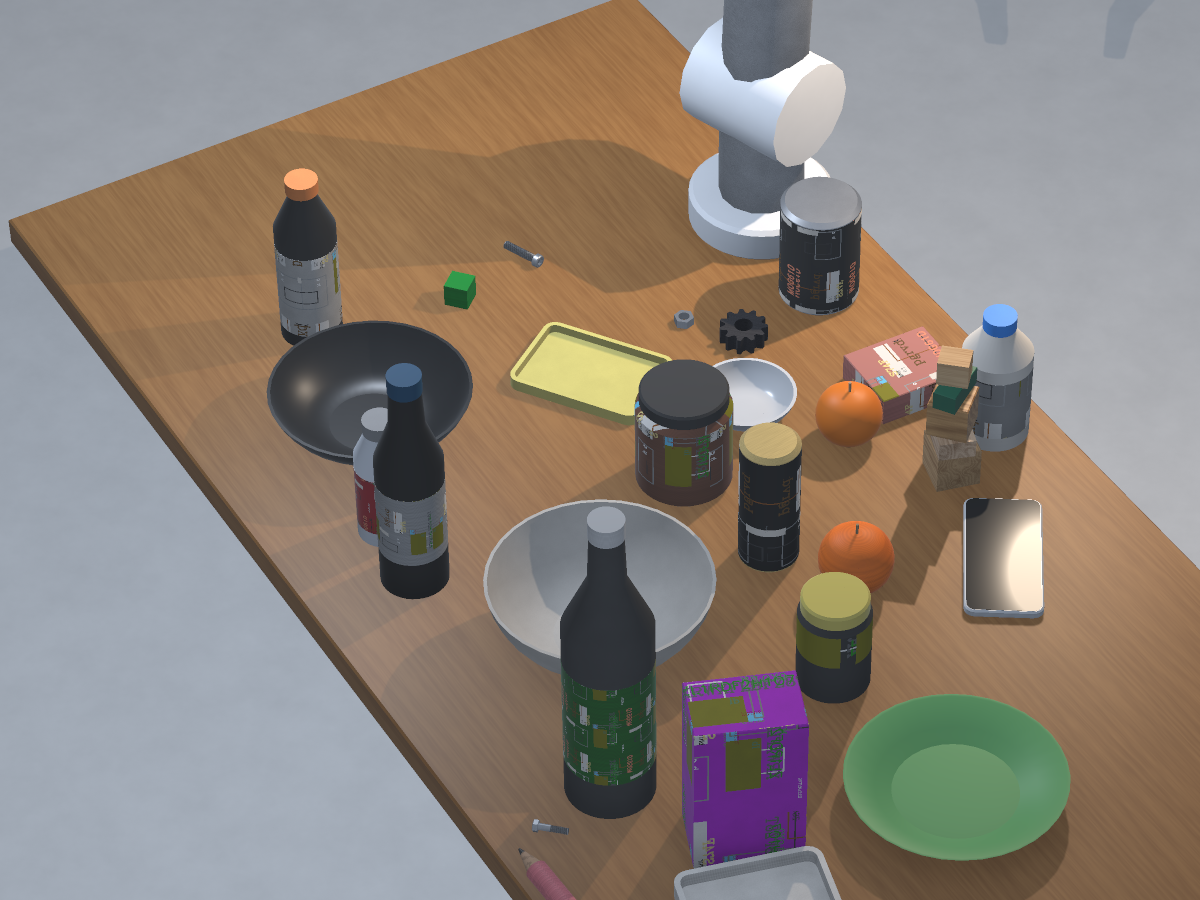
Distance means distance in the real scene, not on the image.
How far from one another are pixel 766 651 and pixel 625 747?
0.237m

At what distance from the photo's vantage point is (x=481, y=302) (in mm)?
4093

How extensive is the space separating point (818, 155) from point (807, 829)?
6.019ft

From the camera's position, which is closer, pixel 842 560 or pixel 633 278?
pixel 842 560

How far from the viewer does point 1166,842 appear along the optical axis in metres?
3.594

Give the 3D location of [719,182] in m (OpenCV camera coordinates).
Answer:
(0.112, -0.250, 4.149)

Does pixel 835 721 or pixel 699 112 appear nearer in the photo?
pixel 835 721

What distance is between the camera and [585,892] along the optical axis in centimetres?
356.2

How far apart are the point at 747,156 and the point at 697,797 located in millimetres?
785

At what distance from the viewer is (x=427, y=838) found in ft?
14.830

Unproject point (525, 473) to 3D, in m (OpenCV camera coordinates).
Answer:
(-0.066, 0.021, 3.924)

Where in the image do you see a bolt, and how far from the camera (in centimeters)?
(525, 254), 412.9 centimeters

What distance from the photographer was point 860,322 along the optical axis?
406.6 cm

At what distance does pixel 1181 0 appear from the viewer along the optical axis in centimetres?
553.4

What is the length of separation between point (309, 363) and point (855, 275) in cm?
50.5

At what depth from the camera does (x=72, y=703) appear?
15.309 feet

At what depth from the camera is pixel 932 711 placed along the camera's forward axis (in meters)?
3.681

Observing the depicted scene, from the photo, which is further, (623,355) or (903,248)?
(903,248)

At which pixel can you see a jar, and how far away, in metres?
(834, 638), 3.653 metres
